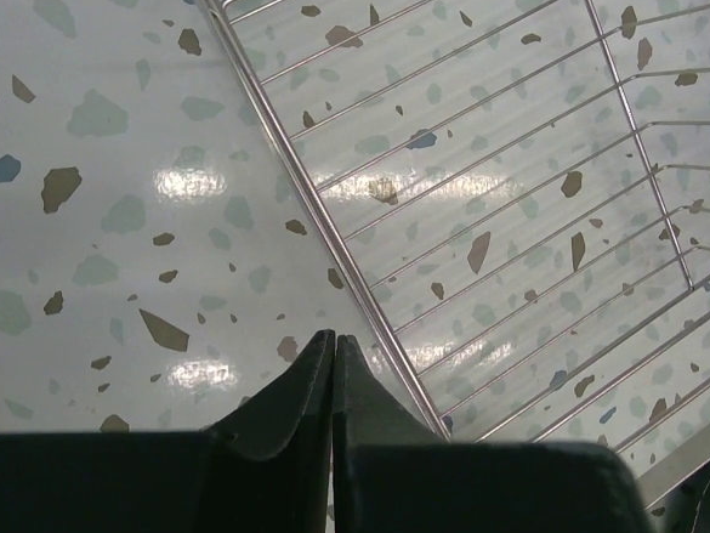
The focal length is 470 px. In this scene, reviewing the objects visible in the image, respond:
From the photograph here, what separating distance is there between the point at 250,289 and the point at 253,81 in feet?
0.375

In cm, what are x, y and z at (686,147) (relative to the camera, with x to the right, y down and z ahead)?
(23.6, -8.5, 32.9)

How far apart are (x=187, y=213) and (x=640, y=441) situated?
0.360 m

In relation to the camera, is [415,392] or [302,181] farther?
[415,392]

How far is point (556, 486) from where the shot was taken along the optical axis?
31mm

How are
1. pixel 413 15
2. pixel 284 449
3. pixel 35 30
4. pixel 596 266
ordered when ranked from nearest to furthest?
1. pixel 284 449
2. pixel 35 30
3. pixel 413 15
4. pixel 596 266

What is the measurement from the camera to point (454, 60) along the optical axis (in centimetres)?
28.1

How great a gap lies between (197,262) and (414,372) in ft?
0.485

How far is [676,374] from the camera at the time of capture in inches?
13.90

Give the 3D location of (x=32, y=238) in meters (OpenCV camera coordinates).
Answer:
(-0.164, -0.014, 0.241)

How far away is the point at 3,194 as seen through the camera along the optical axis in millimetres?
235

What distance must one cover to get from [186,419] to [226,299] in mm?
73

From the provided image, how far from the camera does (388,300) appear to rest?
291 mm

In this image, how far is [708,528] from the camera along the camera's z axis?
344mm

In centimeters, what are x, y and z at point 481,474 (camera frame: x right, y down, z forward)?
(0.9, 1.4, 3.2)

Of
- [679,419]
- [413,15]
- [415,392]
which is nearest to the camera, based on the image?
[413,15]

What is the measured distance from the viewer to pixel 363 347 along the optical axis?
0.291m

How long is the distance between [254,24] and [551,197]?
0.689 feet

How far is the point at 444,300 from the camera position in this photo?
29.9cm

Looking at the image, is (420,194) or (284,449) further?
(420,194)

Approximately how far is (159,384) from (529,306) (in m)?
0.235

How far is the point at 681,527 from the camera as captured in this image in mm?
359

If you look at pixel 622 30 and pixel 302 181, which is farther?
pixel 622 30
